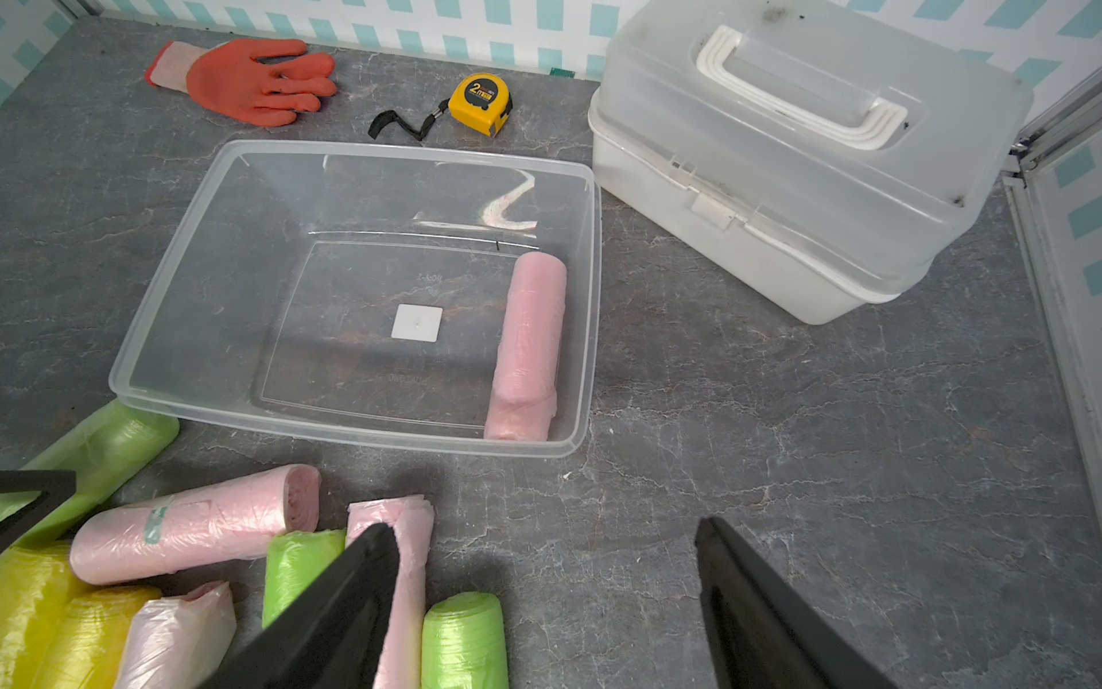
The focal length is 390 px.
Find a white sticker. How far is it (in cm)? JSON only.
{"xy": [419, 319], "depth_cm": 34.5}
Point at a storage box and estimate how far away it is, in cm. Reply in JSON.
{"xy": [809, 139], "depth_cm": 24.3}
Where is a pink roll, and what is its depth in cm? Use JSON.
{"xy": [220, 522], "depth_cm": 25.1}
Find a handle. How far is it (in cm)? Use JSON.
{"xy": [866, 137], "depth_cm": 24.3}
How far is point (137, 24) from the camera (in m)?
0.503
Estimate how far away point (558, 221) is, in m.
0.338
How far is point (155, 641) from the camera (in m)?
0.230
